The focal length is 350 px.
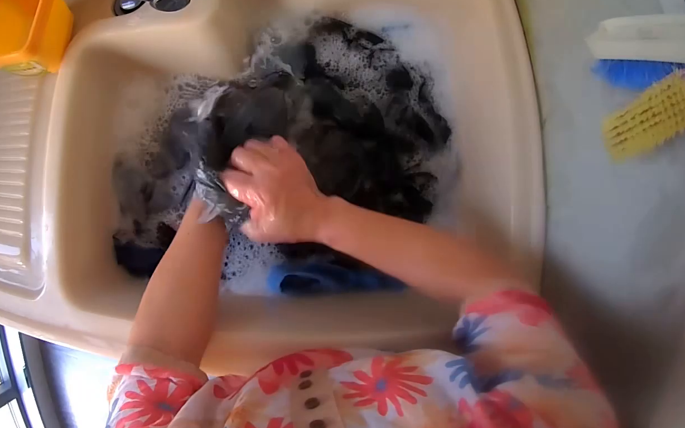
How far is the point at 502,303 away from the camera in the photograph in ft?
0.93

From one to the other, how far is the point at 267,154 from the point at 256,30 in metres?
0.25

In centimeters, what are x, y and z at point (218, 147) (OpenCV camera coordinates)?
(-12.3, -6.6, 32.1)

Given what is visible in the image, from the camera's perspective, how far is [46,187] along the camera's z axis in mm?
304

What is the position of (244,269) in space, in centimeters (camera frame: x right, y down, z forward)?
(-13.1, 7.7, 45.4)

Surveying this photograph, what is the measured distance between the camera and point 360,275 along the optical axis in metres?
0.48

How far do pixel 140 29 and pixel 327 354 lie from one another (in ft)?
1.43

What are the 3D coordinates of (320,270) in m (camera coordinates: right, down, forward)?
(-0.029, 0.077, 0.461)

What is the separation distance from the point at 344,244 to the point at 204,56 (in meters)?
0.32

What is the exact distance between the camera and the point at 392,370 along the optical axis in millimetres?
262

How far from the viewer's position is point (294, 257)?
0.46m

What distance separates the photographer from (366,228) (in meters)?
0.35

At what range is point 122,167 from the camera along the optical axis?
41.6 cm

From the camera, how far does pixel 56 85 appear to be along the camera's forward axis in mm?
299

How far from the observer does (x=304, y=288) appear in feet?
1.50
